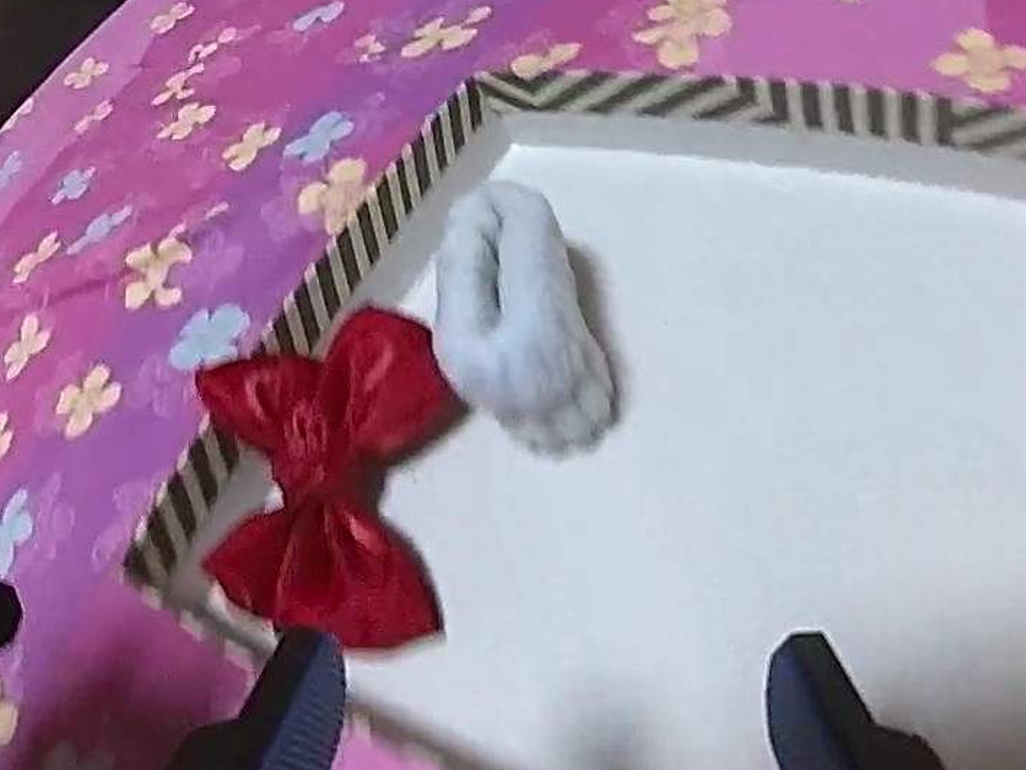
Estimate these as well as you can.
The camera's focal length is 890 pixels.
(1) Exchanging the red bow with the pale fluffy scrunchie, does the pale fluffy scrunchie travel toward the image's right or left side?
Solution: left
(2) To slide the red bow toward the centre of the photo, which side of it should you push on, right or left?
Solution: left
